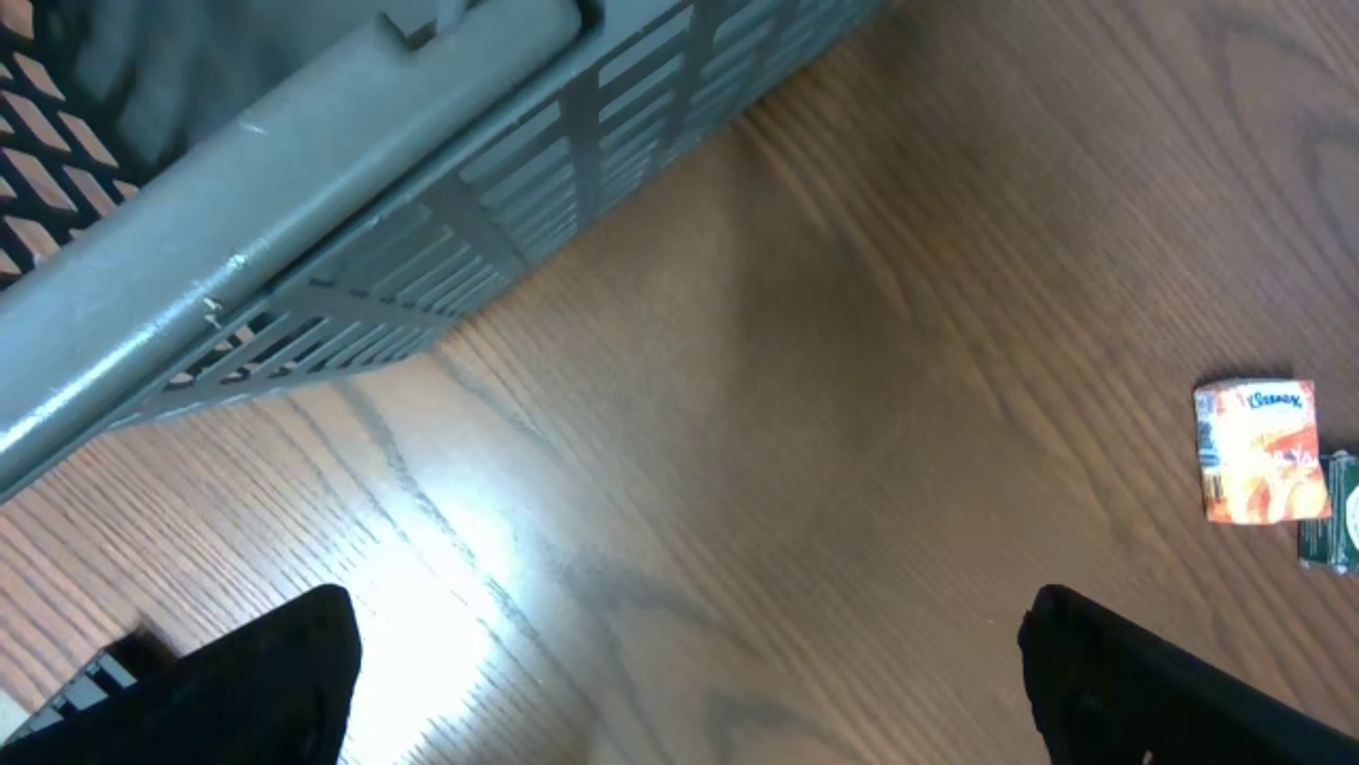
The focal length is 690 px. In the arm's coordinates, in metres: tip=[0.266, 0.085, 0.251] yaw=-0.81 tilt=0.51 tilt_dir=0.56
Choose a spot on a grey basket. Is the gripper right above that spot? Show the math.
Grey basket: pixel (393, 183)
Where the gripper would land: (625, 471)
Gap right in the image: about -0.049 m
Gap up in the image: about 0.070 m
Image right, in the arm's axes = (cos(yaw), sin(yaw)) = (cos(-0.81), sin(-0.81)) = (0.689, -0.724)
Image up, in the arm's axes = (-sin(yaw), cos(yaw)) = (0.724, 0.689)
Move = gap right * image right + gap up * image up = -0.049 * (0.689, -0.724) + 0.070 * (0.724, 0.689) = (0.017, 0.084) m
New position = tip + move = (0.266, 0.085) + (0.017, 0.084) = (0.283, 0.169) m
Length of the move = sqrt(0.017^2 + 0.084^2) = 0.086 m
Lined up (within 0.02 m)? 0.086 >= 0.02, so no
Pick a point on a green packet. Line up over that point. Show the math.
Green packet: pixel (1328, 538)
Where the gripper would land: (625, 471)
Gap right in the image: about 0.379 m
Gap up in the image: about -0.034 m
Image right, in the arm's axes = (cos(yaw), sin(yaw)) = (cos(-0.81), sin(-0.81)) = (0.689, -0.724)
Image up, in the arm's axes = (-sin(yaw), cos(yaw)) = (0.724, 0.689)
Move = gap right * image right + gap up * image up = 0.379 * (0.689, -0.724) + (-0.034) * (0.724, 0.689) = (0.237, -0.298) m
New position = tip + move = (0.266, 0.085) + (0.237, -0.298) = (0.503, -0.213) m
Length of the move = sqrt(0.237^2 + (-0.298)^2) = 0.381 m
Lined up to begin with (within 0.02 m)? 0.381 >= 0.02, so no
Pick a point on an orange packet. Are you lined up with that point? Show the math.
Orange packet: pixel (1258, 413)
Where the gripper would land: (625, 471)
Gap right in the image: about 0.326 m
Gap up in the image: about 0.033 m
Image right, in the arm's axes = (cos(yaw), sin(yaw)) = (cos(-0.81), sin(-0.81)) = (0.689, -0.724)
Image up, in the arm's axes = (-sin(yaw), cos(yaw)) = (0.724, 0.689)
Move = gap right * image right + gap up * image up = 0.326 * (0.689, -0.724) + 0.033 * (0.724, 0.689) = (0.249, -0.213) m
New position = tip + move = (0.266, 0.085) + (0.249, -0.213) = (0.515, -0.128) m
Length of the move = sqrt(0.249^2 + (-0.213)^2) = 0.328 m
Lined up (within 0.02 m)? 0.328 >= 0.02, so no
